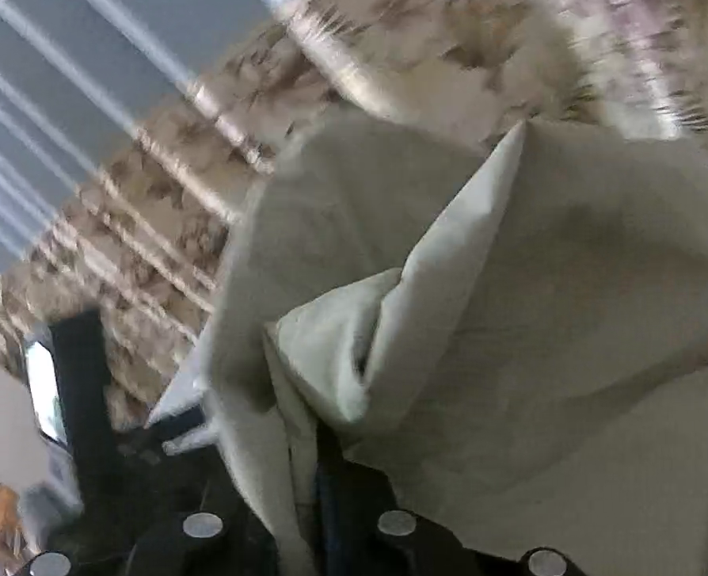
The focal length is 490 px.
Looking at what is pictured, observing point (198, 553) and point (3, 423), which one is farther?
point (3, 423)

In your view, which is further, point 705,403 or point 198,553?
point 705,403

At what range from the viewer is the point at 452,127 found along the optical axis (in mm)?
432

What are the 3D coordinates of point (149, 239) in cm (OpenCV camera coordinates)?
(-34.7, -8.6, 78.3)

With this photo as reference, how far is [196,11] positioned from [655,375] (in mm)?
512

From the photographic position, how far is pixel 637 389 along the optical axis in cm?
14.2

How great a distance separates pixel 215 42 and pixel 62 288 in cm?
100.7

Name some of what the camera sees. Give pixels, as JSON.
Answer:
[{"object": "garment", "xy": [463, 310]}]

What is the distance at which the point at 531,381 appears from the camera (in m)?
0.14

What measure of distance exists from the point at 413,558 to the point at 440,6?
42.8cm

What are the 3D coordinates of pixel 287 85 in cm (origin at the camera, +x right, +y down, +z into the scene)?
(-7.2, -23.4, 52.6)

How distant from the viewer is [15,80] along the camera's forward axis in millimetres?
545

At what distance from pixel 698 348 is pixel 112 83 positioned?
24.84 inches

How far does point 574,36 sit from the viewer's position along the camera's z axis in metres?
0.39

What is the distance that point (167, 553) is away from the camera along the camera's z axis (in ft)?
0.20

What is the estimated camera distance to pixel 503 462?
0.13 m

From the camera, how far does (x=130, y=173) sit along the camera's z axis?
0.68m

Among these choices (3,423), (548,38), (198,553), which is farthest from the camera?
(3,423)
